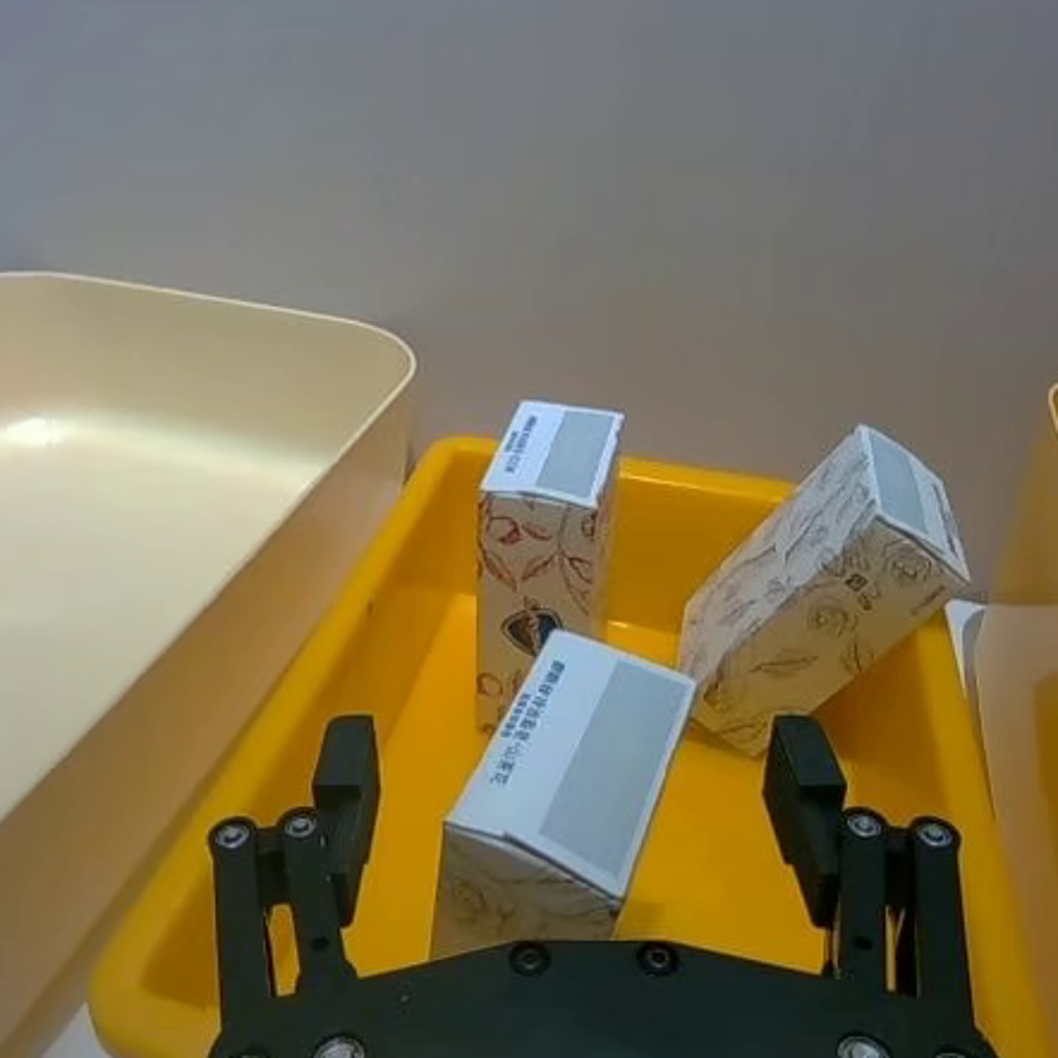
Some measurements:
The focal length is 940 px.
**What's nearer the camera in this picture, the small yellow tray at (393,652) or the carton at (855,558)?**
The carton.

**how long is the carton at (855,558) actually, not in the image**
11.0 centimeters.

